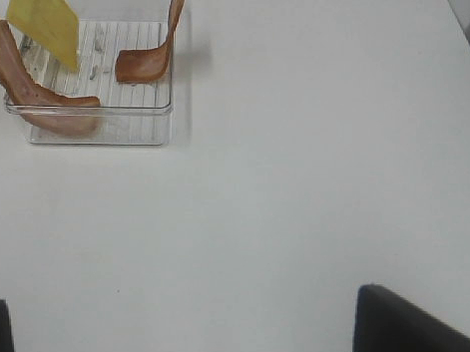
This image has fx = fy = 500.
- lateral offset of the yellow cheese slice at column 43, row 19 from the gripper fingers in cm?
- 11.2 cm left
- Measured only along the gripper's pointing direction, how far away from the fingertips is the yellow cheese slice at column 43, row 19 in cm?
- approximately 38.2 cm
